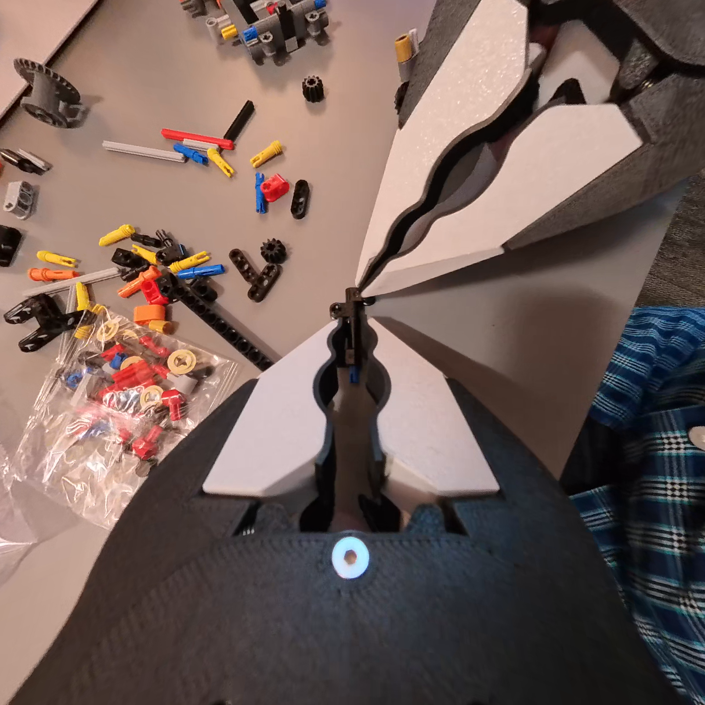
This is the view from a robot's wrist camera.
Query: Say how far point 29,293 is from point 521,449.
A. 18.0 in
B. 33.2 in
C. 9.7 in
D. 5.3 in
Result: C
Query: closer to camera: point 521,449 or point 503,118?
A. point 503,118
B. point 521,449
Result: B
Query: How far into the scene is point 401,223, counting from the camera?
A. 4.8 in
B. 13.0 in
C. 2.9 in
D. 7.9 in
Result: A
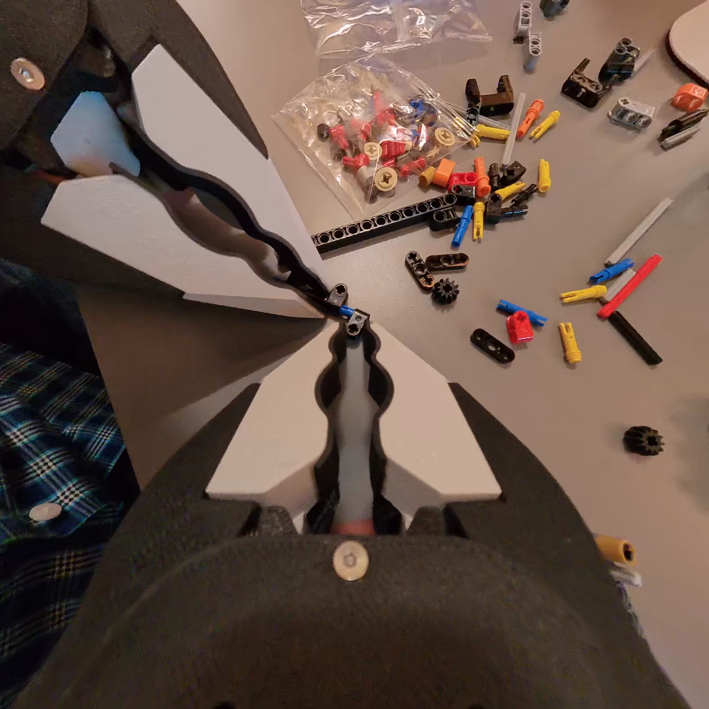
Query: Say how far point 318,684 is from point 107,137.
A. 3.8 in
B. 6.2 in
C. 16.2 in
D. 10.0 in
Result: B
Query: closer to camera: point 523,63 or point 503,343?
A. point 523,63
B. point 503,343
Result: B
Query: How far into the scene is point 318,684, counting from the camera?
A. 1.5 in
B. 0.9 in
Result: A
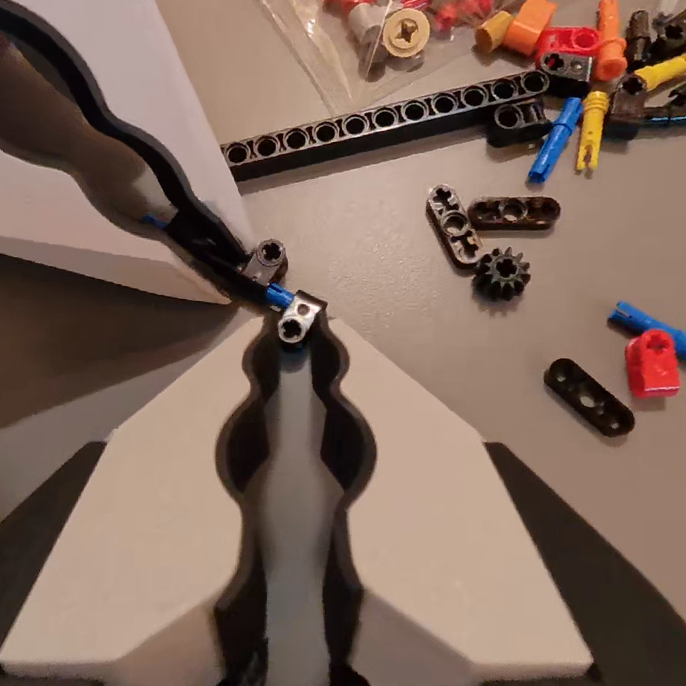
Query: Say how far point 377,452 is from point 509,293.
A. 3.0 in
B. 2.0 in
Result: A
Query: closer to camera: point 242,49 or point 111,385?
A. point 111,385
B. point 242,49
Result: A
Query: How far into the scene is point 345,464, counting from the camera?
A. 4.1 in
B. 1.8 in
C. 6.3 in
D. 2.7 in
Result: A
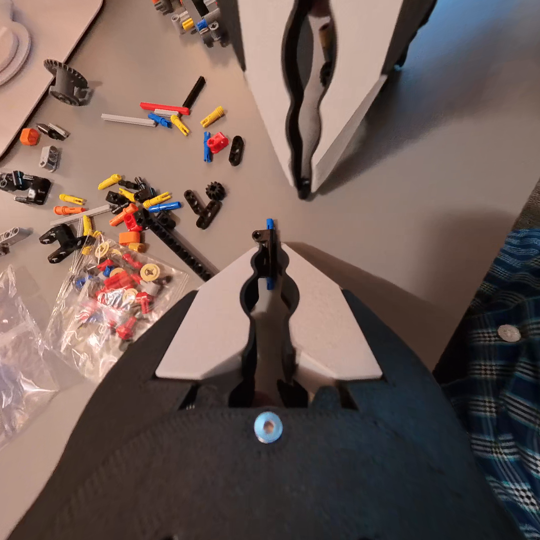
Query: Say how far point 335,238 is from point 471,119.
A. 2.6 in
B. 4.6 in
Result: B
Query: closer to camera: point 330,294 or point 335,238?
A. point 335,238
B. point 330,294
Result: B
Query: How far into the scene is point 130,356, counting from the camera?
A. 6.8 in
B. 10.8 in
C. 2.7 in
D. 4.3 in
Result: C
